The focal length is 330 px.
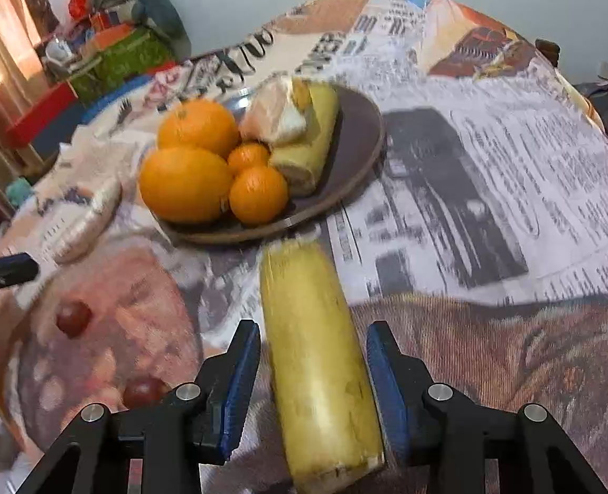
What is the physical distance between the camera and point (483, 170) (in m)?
0.199

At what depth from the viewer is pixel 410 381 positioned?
0.264ft

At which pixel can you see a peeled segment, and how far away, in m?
[274,114], 0.199 m

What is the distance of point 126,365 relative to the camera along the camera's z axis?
0.156m

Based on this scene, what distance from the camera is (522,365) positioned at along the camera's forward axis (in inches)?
5.01

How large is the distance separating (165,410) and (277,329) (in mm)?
52

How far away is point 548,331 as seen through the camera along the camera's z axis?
0.444 ft

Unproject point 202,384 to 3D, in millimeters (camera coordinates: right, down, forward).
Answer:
(-28, 37, 80)

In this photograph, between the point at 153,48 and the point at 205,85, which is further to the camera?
the point at 153,48

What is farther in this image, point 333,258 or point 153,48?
point 153,48

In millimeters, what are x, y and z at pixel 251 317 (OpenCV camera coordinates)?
(-27, 36, 165)

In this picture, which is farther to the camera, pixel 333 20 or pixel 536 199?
pixel 333 20

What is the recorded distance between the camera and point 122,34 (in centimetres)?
116.4

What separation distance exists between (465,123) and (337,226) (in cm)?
14.7

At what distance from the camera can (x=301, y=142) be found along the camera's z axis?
0.198m

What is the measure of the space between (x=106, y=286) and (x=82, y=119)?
108.5 cm

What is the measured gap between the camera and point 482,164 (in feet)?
0.663

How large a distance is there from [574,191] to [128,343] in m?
0.323
